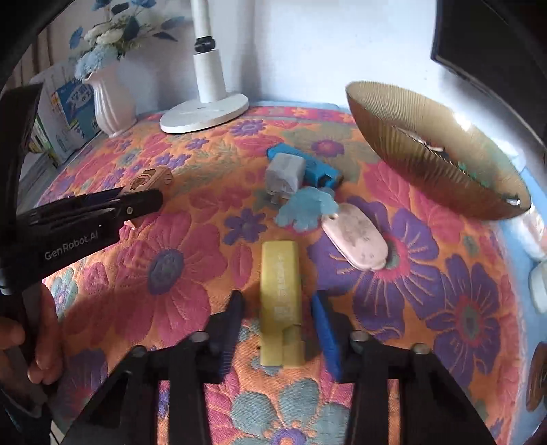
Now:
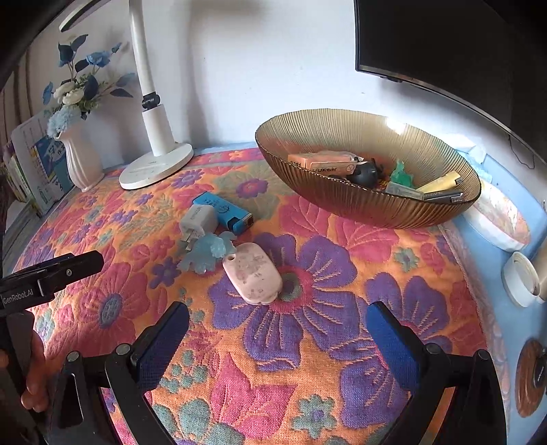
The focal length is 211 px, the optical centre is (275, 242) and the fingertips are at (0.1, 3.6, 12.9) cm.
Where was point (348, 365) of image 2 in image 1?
[438, 334]
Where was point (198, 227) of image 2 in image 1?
[292, 178]
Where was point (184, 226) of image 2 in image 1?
[273, 175]
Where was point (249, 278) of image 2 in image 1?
[358, 241]
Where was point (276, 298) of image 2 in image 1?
[384, 265]
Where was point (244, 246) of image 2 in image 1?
[343, 206]
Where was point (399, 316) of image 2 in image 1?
[469, 295]
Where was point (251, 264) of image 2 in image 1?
[358, 227]
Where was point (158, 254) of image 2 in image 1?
[230, 204]
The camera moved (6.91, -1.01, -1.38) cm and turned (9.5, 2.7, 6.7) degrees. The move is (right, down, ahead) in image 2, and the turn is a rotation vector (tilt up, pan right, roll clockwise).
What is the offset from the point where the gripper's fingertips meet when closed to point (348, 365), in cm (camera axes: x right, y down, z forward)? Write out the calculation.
Same point in image 1: (438, 334)
Lens distortion: too large to triangulate
Estimated depth ≈ 11.0 cm
Right of the camera ≈ 4.5 cm
Down from the camera ≈ 7.6 cm
Offset = (right, down, depth) − fingertips = (4.5, 7.6, 11.0) − (0.1, 3.6, 12.9) = (4.4, 4.0, -1.9) cm
If I closed now, would that point be between the fingertips? no
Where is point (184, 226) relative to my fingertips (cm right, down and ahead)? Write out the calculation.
Same point in image 1: (273, 175)
Lens distortion: too large to triangulate
Estimated depth ≈ 17.8 cm
Right of the camera ≈ -8.3 cm
Down from the camera ≈ -1.5 cm
Offset = (right, down, depth) − fingertips = (-8.3, -1.5, 17.8) − (0.1, 3.6, 12.9) = (-8.4, -5.1, 4.9) cm
If I closed now, would that point be between the fingertips? no
